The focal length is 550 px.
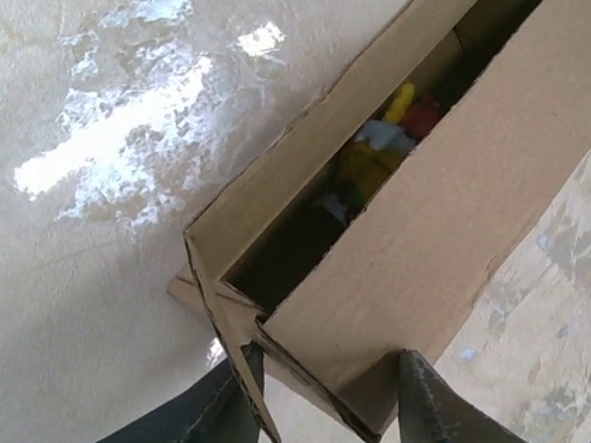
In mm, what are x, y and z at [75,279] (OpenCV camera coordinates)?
(-77, 21, 201)

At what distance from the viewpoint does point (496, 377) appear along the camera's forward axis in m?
0.27

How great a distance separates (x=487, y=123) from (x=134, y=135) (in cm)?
12.6

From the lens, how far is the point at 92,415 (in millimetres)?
201

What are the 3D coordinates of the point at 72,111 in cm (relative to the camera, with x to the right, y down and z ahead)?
(-7.6, -3.7, 20.2)

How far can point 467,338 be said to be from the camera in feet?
0.87

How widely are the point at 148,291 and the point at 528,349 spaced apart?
19.8 cm

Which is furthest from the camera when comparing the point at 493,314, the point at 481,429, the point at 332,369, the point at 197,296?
the point at 493,314

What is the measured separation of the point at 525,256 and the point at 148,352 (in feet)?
0.63

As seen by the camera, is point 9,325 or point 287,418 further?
point 287,418

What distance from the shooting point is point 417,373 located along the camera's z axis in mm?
117

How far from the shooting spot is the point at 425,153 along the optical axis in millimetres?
145

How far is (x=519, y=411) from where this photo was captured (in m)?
0.28

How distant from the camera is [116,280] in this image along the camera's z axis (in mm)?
206

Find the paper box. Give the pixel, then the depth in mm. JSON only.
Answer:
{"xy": [463, 196], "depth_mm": 150}

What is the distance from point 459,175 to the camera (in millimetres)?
150

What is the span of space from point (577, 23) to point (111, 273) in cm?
17.7

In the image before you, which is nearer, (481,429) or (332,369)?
(481,429)
